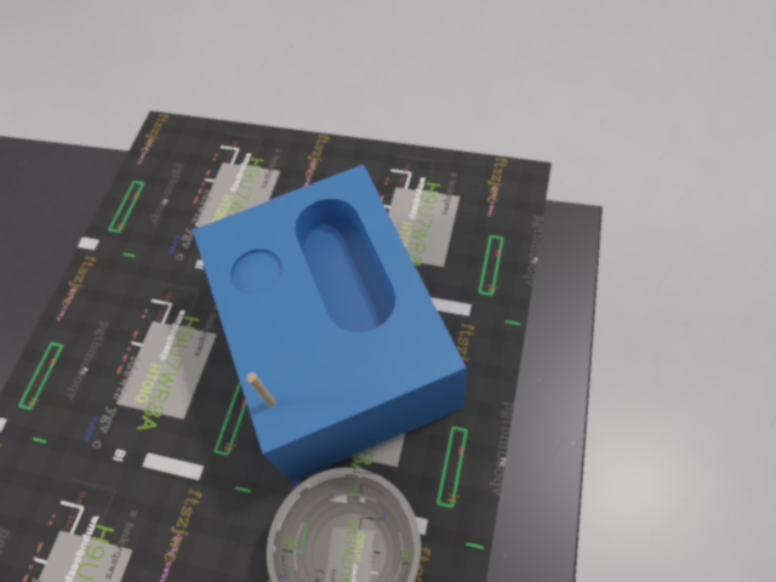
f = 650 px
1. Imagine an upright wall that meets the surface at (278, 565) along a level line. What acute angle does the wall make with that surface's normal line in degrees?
73°
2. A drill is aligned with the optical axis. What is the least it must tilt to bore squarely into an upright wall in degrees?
62°
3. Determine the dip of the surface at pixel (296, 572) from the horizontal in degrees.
50°
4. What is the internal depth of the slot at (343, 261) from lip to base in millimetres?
29 millimetres
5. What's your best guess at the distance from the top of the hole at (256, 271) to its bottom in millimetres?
4 millimetres
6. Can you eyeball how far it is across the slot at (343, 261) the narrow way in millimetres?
46 millimetres
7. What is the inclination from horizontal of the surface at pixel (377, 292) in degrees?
0°
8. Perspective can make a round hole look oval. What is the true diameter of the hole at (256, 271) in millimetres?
35 millimetres
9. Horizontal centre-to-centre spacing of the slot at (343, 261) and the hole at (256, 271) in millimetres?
59 millimetres
